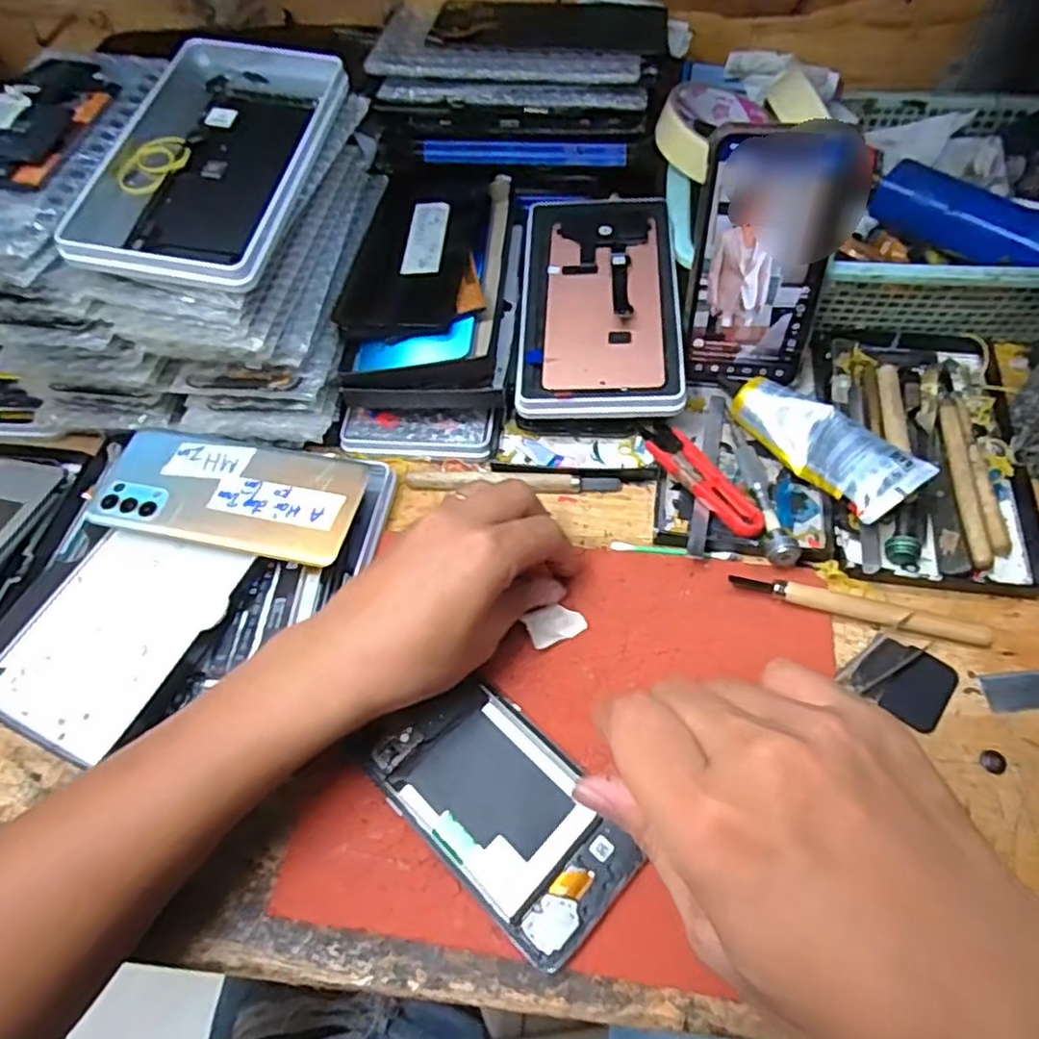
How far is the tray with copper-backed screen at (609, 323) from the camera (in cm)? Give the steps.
Edges: (598, 200), (598, 422)
Real size ≈ 14.3 cm
Size in the image = 422 - 200 = 222 px
Focal length ≈ 680 px
Depth = focal length * real size / size in the image = 680 * 14.3 / 222 = 43.8 cm
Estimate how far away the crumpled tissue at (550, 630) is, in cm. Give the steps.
Edges: (529, 637), (583, 615)
Real size ≈ 3.1 cm
Size in the image = sqrt((583 - 529)^2 + (637 - 615)^2) = 58 px
Depth = focal length * real size / size in the image = 680 * 3.1 / 58 = 36.3 cm
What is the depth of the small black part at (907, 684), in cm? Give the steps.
Edges: (863, 659), (944, 712)
Real size ≈ 4.9 cm
Size in the image = sqrt((944 - 863)^2 + (712 - 659)^2) = 97 px
Depth = focal length * real size / size in the image = 680 * 4.9 / 97 = 34.4 cm
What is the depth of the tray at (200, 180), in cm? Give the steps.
Edges: (269, 46), (152, 281)
Real size ≈ 14.7 cm
Size in the image = sqrt((269 - 152)^2 + (281 - 46)^2) = 263 px
Depth = focal length * real size / size in the image = 680 * 14.7 / 263 = 38.0 cm
